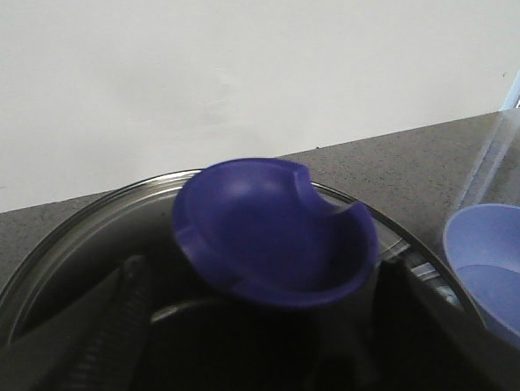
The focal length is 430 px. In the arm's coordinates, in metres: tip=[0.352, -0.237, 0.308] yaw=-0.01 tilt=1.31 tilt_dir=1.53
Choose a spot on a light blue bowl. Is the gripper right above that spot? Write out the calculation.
Light blue bowl: at (495, 242)
Where the gripper would land: (266, 288)
Error right in the picture ~ 0.222 m
Error up in the picture ~ 0.191 m
Picture right, in the arm's axes = (cos(yaw), sin(yaw)) = (cos(-0.01), sin(-0.01)) = (1.000, -0.010)
Picture up, in the arm's axes = (-sin(yaw), cos(yaw)) = (0.010, 1.000)
Move = error right * picture right + error up * picture up = 0.222 * (1.000, -0.010) + 0.191 * (0.010, 1.000) = (0.224, 0.189) m
New position = tip + move = (0.352, -0.237) + (0.224, 0.189) = (0.576, -0.048) m
Distance to move = sqrt(0.224**2 + 0.189**2) = 0.293 m
Lined up (within 0.02 m)? 0.293 >= 0.02, so no
